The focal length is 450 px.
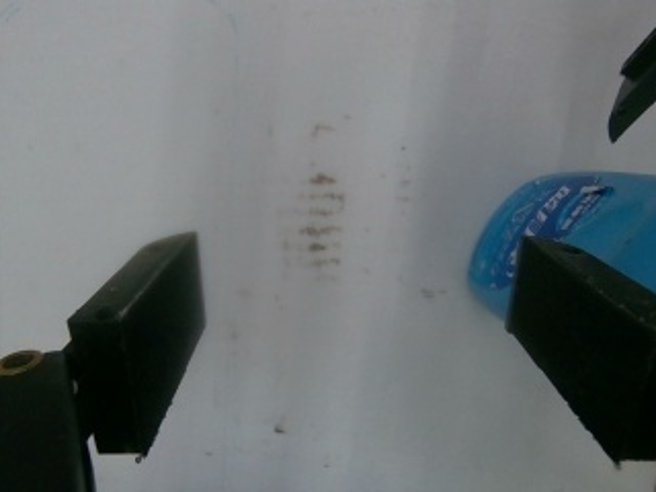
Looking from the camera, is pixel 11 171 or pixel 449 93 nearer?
pixel 449 93

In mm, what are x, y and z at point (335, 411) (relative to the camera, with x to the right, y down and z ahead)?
(5, 115, 310)

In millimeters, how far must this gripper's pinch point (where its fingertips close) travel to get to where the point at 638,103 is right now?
119

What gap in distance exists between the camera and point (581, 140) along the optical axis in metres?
0.279

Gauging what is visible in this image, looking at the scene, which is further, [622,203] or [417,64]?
[417,64]

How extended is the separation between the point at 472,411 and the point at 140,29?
1.116 feet

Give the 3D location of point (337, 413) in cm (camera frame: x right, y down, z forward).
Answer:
(0.6, 11.7, 31.0)

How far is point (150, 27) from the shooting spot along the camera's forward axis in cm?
29.0

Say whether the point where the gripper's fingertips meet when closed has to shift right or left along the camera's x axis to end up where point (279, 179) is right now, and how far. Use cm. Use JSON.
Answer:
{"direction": "left", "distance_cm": 3.8}

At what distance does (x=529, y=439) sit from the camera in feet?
0.992

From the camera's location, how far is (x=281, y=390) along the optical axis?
12.25 inches

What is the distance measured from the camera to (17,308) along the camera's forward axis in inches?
12.60

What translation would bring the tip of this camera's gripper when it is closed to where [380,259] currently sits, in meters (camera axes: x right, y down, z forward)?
(0.028, 0.002, 0.183)

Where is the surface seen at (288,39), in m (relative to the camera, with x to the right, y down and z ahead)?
(-0.026, -0.133, 0.284)

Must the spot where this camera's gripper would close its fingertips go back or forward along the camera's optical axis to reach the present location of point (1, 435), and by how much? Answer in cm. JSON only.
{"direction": "back", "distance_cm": 5.9}

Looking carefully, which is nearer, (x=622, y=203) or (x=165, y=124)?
(x=622, y=203)

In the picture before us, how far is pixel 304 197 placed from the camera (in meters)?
0.295

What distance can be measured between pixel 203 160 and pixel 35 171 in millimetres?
125

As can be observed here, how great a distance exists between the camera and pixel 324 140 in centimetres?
29.0

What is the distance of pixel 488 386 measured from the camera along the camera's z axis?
0.985 ft

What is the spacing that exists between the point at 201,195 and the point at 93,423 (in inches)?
9.44

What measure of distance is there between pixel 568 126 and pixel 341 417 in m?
0.241

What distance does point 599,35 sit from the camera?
0.272 m

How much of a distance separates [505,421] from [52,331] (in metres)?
0.329

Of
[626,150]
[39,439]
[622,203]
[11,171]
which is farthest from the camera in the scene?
[11,171]

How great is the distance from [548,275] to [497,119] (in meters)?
0.217

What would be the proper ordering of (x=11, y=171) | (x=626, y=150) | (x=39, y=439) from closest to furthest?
(x=39, y=439), (x=626, y=150), (x=11, y=171)
